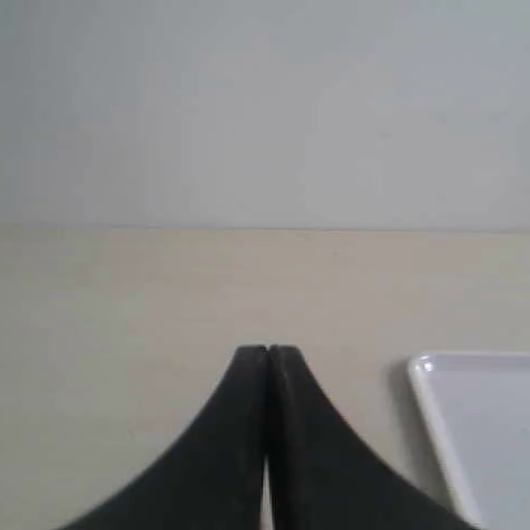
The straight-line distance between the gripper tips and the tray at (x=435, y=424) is 309 mm.
